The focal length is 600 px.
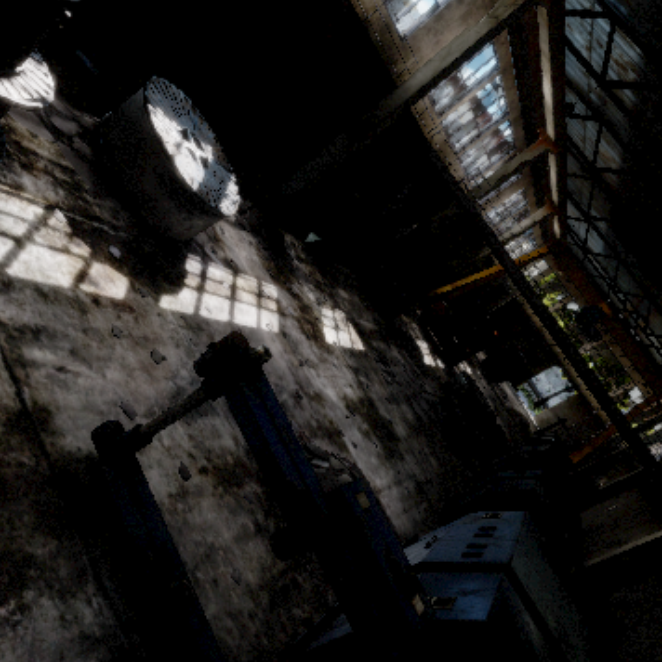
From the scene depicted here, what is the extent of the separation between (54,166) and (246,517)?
472cm

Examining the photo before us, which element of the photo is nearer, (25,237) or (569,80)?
(25,237)

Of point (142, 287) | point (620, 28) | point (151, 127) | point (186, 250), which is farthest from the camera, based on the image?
point (620, 28)

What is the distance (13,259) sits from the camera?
17.1ft

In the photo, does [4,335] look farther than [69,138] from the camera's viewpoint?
No

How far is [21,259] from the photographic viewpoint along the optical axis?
5.32 meters

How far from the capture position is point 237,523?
227 inches

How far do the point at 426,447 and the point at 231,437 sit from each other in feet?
28.3

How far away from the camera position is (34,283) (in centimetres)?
527

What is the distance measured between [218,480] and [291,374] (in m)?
3.78

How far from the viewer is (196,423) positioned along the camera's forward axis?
6240mm

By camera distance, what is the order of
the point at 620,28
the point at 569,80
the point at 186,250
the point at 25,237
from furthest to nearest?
the point at 569,80 → the point at 620,28 → the point at 186,250 → the point at 25,237

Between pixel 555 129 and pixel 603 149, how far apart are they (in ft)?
15.7

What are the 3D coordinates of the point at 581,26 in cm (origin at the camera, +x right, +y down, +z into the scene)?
(760, -938, 2130)

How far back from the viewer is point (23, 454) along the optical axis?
13.0 ft

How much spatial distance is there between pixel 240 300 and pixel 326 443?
269cm

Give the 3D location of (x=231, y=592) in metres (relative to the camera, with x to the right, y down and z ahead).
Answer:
(-0.90, 2.35, 5.04)

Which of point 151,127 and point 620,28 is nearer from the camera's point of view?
point 151,127

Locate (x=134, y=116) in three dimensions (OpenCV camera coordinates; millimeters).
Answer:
(-2600, -2758, 7788)

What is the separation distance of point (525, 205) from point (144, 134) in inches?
1459

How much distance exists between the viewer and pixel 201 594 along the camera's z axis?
4.69 meters

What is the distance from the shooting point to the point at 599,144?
27.5 meters

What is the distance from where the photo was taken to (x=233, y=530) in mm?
5631
